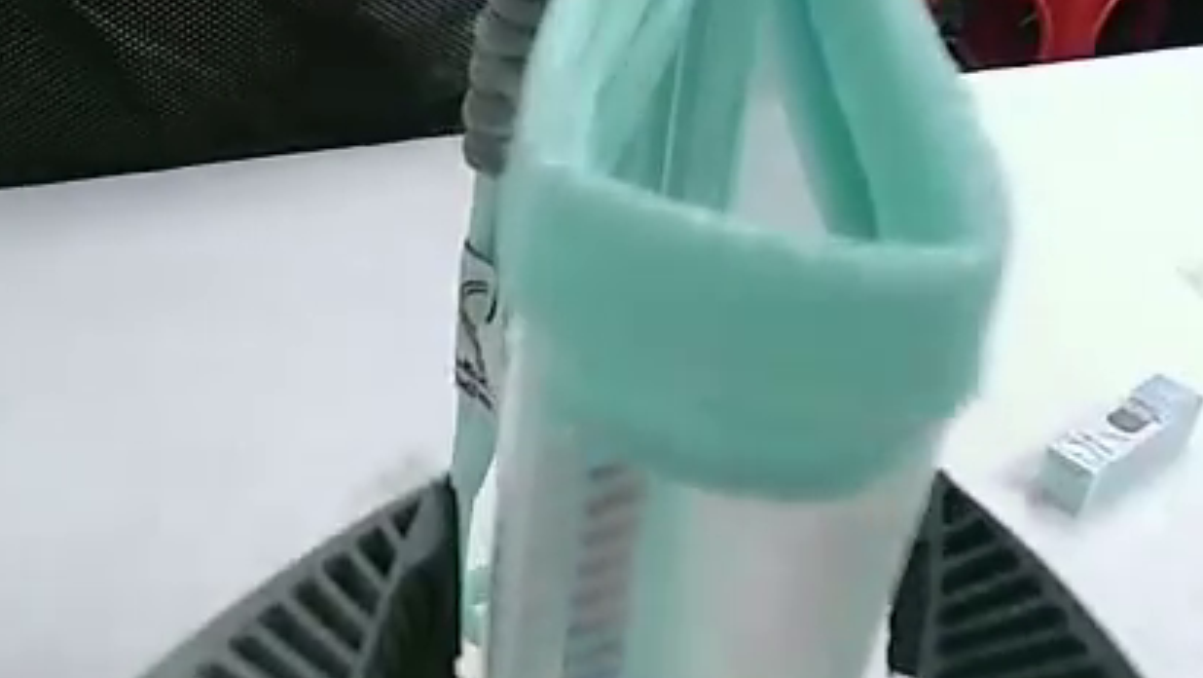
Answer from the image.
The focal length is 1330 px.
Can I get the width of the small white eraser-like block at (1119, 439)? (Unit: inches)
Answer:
Around 0.7 inches, I'd say.
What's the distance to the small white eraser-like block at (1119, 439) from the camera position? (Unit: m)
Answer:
Its depth is about 0.309 meters.
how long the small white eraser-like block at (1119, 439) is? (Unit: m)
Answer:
It comes to about 0.045 meters.
